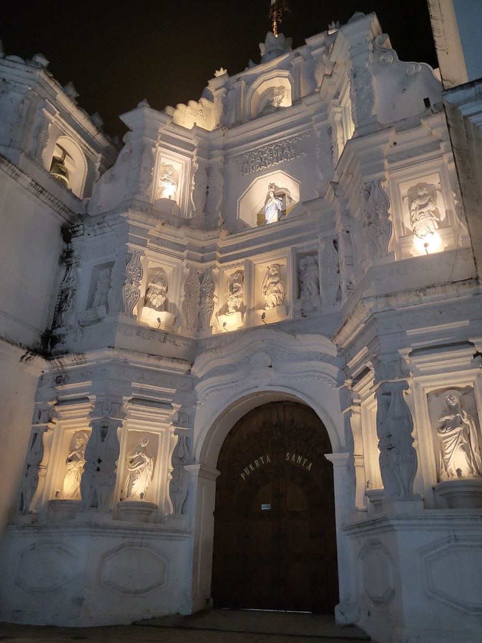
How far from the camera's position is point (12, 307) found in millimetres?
10230

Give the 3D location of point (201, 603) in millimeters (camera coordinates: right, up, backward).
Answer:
(-671, -4829, -9068)

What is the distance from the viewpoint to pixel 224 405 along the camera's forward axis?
9895 mm

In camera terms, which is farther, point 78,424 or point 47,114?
point 47,114

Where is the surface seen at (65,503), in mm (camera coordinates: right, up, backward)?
(-3008, -3127, -9138)

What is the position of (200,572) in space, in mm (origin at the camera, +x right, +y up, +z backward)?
(-701, -4367, -9224)

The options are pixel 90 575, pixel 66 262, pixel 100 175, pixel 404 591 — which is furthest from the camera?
pixel 100 175

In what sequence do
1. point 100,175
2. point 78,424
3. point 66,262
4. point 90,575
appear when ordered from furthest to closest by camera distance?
point 100,175
point 66,262
point 78,424
point 90,575

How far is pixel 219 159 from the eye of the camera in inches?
501

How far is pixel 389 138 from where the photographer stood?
872cm

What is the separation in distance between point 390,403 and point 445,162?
4.06m

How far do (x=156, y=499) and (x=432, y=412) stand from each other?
5.04m

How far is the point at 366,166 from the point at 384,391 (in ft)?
12.7

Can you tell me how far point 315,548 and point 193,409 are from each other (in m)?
3.28

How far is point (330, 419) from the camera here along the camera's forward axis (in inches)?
350

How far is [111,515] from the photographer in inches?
344

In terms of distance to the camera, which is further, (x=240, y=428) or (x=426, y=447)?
(x=240, y=428)

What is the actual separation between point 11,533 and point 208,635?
401 cm

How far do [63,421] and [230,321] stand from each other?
376 centimetres

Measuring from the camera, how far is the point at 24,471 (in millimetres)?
9686

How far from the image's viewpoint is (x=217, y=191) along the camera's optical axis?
12.4 m

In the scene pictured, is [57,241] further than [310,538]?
Yes

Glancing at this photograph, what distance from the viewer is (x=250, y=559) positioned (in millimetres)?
9566
